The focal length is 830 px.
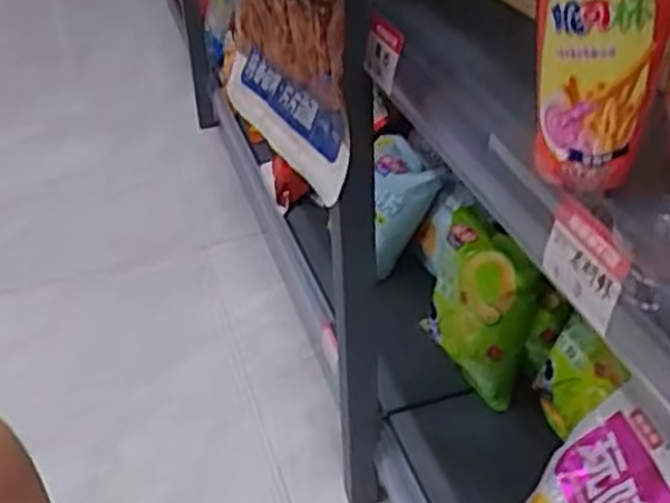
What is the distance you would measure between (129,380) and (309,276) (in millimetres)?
288

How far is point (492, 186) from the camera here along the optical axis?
23.55 inches

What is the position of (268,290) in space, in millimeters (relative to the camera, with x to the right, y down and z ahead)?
(-97, 55, 1175)

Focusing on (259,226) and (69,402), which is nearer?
(69,402)

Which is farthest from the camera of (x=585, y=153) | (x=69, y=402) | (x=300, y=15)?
(x=69, y=402)

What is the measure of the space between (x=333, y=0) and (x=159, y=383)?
66.6cm

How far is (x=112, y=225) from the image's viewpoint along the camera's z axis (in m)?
1.423

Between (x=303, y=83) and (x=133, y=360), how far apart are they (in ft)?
2.057

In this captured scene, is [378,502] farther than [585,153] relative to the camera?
Yes

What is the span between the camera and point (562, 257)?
0.372 meters

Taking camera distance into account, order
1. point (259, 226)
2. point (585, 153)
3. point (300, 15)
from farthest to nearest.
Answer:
1. point (259, 226)
2. point (300, 15)
3. point (585, 153)

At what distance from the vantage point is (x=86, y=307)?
3.834 ft

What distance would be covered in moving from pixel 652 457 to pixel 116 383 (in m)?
0.689

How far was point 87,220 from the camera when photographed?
146.9cm

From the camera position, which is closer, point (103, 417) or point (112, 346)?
point (103, 417)

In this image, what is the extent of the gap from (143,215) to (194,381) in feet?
1.465

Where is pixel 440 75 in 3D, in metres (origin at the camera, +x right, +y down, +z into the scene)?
(0.070, -0.117, 0.548)

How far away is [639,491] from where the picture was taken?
22.45 inches

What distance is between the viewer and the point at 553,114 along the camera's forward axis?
34.0 cm

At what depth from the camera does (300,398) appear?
1013mm

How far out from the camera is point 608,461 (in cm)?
59.6

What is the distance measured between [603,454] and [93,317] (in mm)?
771

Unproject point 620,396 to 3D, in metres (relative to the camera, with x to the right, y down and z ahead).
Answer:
(0.197, 0.100, 0.595)
